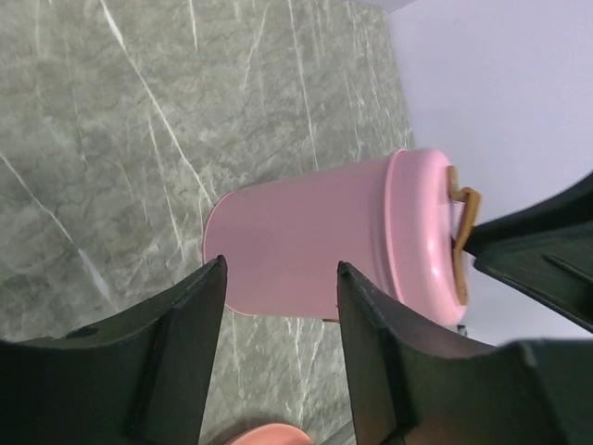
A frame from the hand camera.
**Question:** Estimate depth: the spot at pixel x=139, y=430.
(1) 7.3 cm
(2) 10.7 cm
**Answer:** (1)

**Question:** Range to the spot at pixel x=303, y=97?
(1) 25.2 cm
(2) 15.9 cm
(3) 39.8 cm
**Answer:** (3)

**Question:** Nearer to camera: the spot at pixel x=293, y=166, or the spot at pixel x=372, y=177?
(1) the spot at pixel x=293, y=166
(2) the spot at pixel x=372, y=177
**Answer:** (2)

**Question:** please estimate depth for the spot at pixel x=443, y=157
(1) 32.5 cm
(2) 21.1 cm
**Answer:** (2)

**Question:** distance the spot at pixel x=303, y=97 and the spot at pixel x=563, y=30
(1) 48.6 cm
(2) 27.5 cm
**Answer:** (1)

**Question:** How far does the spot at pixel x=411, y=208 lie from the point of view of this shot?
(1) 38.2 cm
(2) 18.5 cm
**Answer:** (2)

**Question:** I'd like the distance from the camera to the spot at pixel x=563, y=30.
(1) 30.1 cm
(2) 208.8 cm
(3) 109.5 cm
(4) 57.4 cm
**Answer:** (4)

